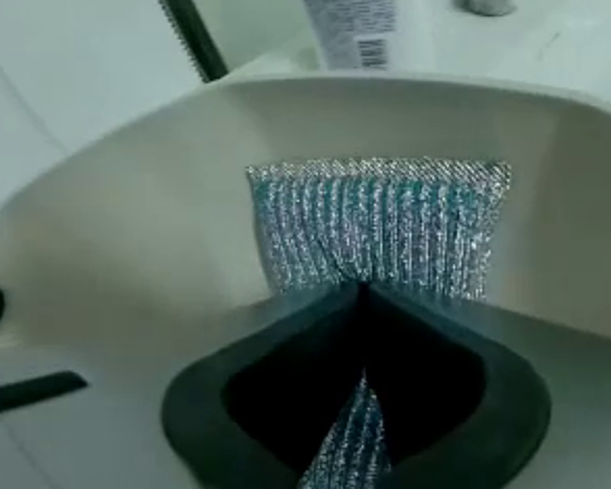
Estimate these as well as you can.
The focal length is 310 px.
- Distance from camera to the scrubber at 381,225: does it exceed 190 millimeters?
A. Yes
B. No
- B
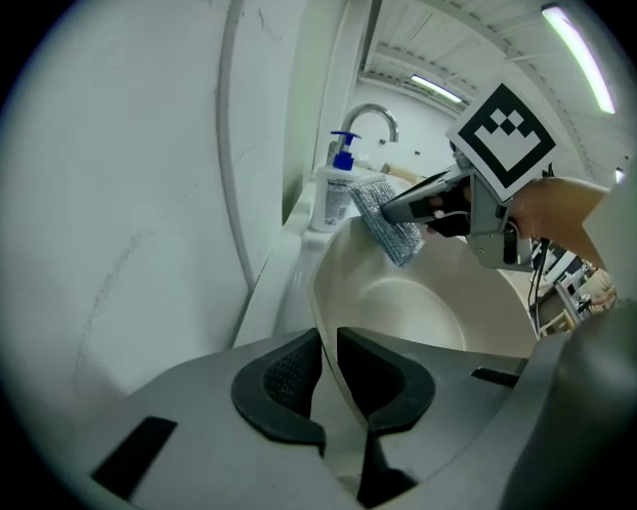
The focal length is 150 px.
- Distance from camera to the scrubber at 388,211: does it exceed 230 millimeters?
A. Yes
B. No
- B
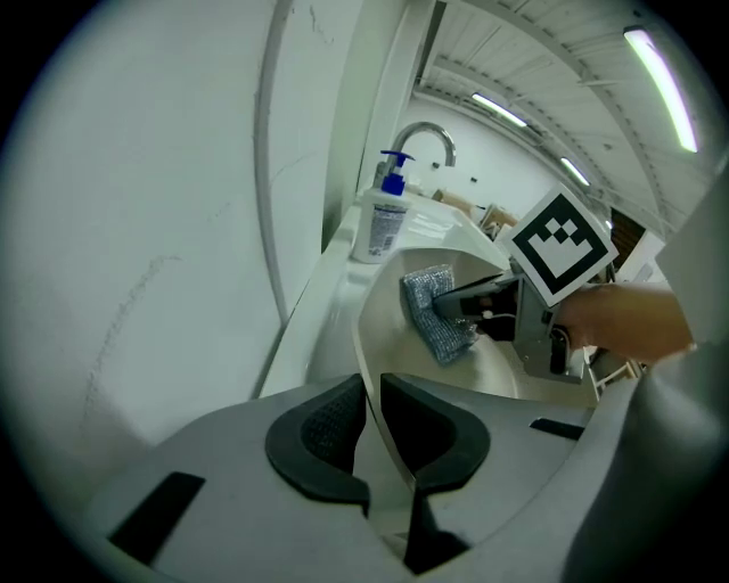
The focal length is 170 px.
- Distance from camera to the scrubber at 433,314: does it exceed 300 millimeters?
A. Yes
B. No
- B
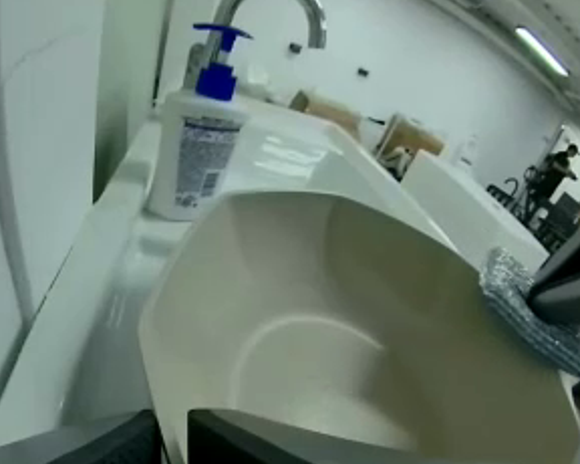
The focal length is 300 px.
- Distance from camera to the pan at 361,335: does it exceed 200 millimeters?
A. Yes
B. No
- A
